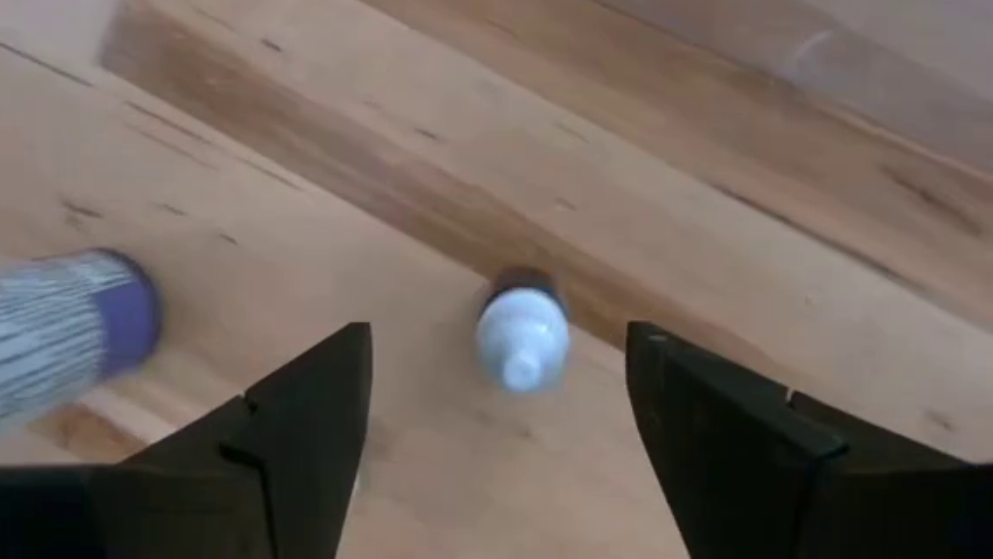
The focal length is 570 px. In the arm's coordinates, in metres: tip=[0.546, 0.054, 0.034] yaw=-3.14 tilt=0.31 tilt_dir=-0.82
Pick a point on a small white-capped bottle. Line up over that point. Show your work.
Small white-capped bottle: pixel (521, 324)
Going straight down, the gripper lands at: (505, 343)
Error right in the image ≈ 0.004 m
Error up in the image ≈ 0.006 m
Image right, in the arm's axes = (cos(yaw), sin(yaw)) = (cos(-3.14), sin(-3.14)) = (-1.000, -0.002)
Image up, in the arm's axes = (-sin(yaw), cos(yaw)) = (0.002, -1.000)
Move = error right × image right + error up × image up = 0.004 × (-1.000, -0.002) + 0.006 × (0.002, -1.000) = (-0.004, -0.006) m
New position = tip + move = (0.546, 0.054) + (-0.004, -0.006) = (0.542, 0.048) m
Length of the move = √((-0.004)² + (-0.006)²) = 0.007 m
Lined up already (within 0.02 m)? 0.007 < 0.02, so yes
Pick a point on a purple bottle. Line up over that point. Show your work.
Purple bottle: pixel (7, 340)
Going straight down, the gripper lands at: (505, 343)
Error right in the image ≈ -0.093 m
Error up in the image ≈ 0.000 m
Image right, in the arm's axes = (cos(yaw), sin(yaw)) = (cos(-3.14), sin(-3.14)) = (-1.000, -0.002)
Image up, in the arm's axes = (-sin(yaw), cos(yaw)) = (0.002, -1.000)
Move = error right × image right + error up × image up = -0.093 × (-1.000, -0.002) + 0.000 × (0.002, -1.000) = (0.093, 0.000) m
New position = tip + move = (0.546, 0.054) + (0.093, 0.000) = (0.639, 0.054) m
Length of the move = √(0.093² + 0.000²) = 0.093 m
Lined up already (within 0.02 m)? 0.093 ≥ 0.02, so no
